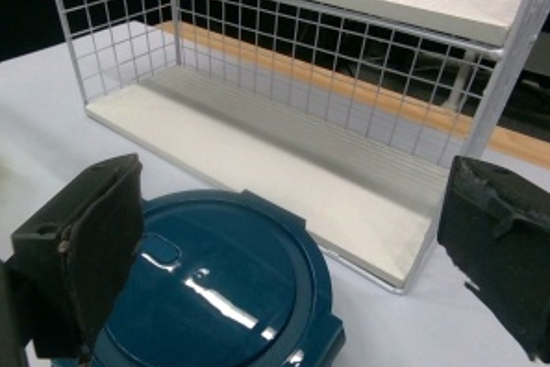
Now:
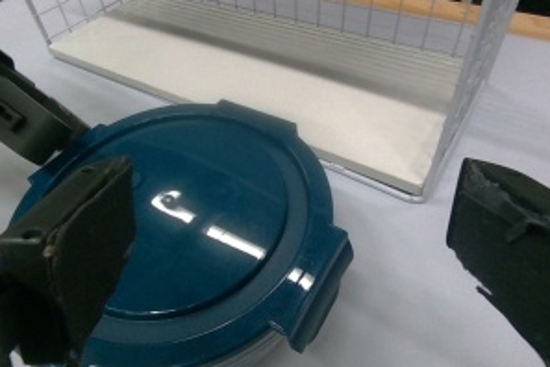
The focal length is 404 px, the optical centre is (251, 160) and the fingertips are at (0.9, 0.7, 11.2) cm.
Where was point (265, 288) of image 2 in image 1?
[271, 366]
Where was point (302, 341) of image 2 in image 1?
out of view
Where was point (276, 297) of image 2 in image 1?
out of view
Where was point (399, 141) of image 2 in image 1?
[387, 237]
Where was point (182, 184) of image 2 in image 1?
[211, 262]
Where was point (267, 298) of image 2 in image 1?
out of view
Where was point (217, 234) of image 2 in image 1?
[234, 313]
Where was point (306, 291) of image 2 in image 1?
out of view
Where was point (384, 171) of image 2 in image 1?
[372, 263]
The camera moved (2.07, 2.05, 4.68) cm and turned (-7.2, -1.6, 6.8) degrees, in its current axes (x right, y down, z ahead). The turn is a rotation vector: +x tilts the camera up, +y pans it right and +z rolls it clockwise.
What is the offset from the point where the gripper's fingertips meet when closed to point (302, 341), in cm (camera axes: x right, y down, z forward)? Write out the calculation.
In image 1: out of view, so can't triangulate
Depth ≈ 14.4 cm
Right of the camera = (x − centre x) × depth ÷ focal length = (302 − 251) × 14.4 ÷ 404 = 1.8 cm
Down from the camera = (y − centre y) × depth ÷ focal length = (341 − 160) × 14.4 ÷ 404 = 6.5 cm
Offset = (right, down, depth) − fingertips = (1.8, 6.5, 14.4) − (0.9, 0.7, 11.2) = (0.9, 5.8, 3.2) cm
Would closing now pinch that exact spot? no
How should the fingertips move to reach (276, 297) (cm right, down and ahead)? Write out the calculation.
In image 1: out of view, so can't triangulate
Depth ≈ 14.7 cm
Right of the camera = (x − centre x) × depth ÷ focal length = (276 − 251) × 14.7 ÷ 404 = 0.9 cm
Down from the camera = (y − centre y) × depth ÷ focal length = (297 − 160) × 14.7 ÷ 404 = 5.0 cm
Offset = (right, down, depth) − fingertips = (0.9, 5.0, 14.7) − (0.9, 0.7, 11.2) = (0.0, 4.3, 3.5) cm
Would closing now pinch that exact spot? no
